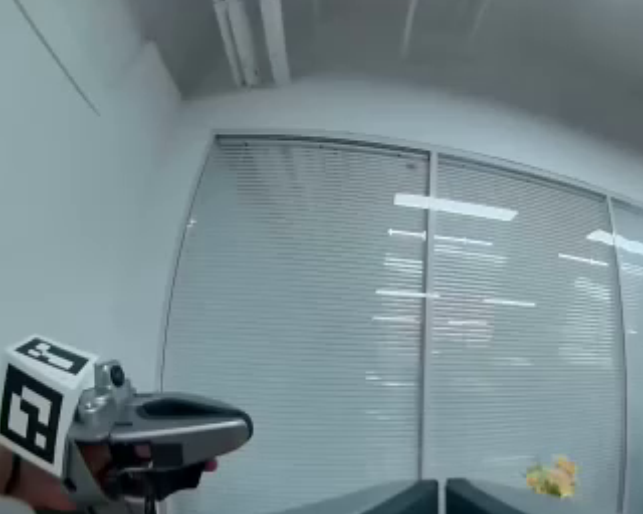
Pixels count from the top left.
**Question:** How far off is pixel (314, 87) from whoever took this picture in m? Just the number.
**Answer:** 1.72

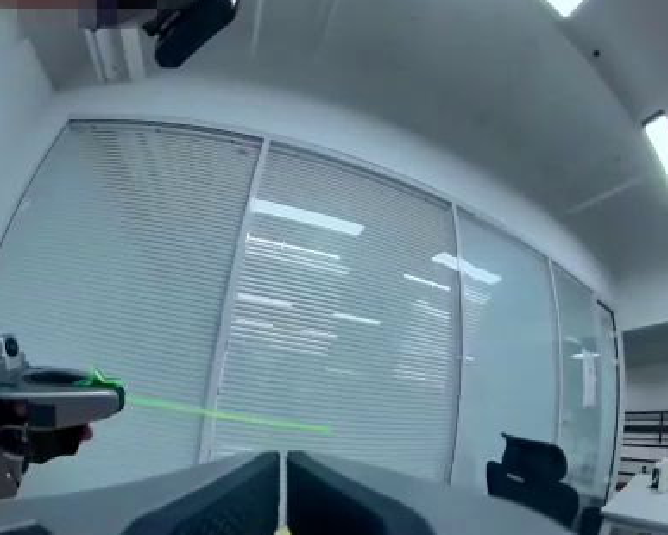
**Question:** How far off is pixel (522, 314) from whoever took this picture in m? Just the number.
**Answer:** 1.55

